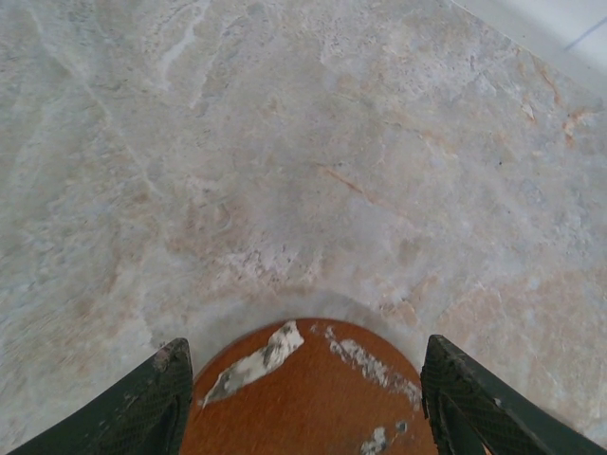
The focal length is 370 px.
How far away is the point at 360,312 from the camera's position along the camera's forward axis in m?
0.162

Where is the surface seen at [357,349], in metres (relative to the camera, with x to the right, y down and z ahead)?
(0.021, 0.047, 0.146)

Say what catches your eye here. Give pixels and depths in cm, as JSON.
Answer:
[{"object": "wooden coaster", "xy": [303, 399], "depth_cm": 13.6}]

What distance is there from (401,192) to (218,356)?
111 mm

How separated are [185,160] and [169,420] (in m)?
0.103

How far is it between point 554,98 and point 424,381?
213 mm

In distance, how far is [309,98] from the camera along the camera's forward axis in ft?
0.579

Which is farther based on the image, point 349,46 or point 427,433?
point 349,46

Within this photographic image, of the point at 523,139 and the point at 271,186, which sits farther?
the point at 523,139

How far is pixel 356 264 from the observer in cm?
16.6

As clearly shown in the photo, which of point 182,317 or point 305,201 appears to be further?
point 305,201

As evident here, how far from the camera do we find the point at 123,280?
0.456 feet

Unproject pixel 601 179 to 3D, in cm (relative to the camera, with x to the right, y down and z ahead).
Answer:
(18.0, -3.0, 22.1)

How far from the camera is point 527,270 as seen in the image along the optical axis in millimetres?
192

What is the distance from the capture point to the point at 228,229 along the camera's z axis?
15.4cm

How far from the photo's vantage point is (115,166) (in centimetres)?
14.6

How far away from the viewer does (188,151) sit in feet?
0.510

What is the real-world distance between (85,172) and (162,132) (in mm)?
33
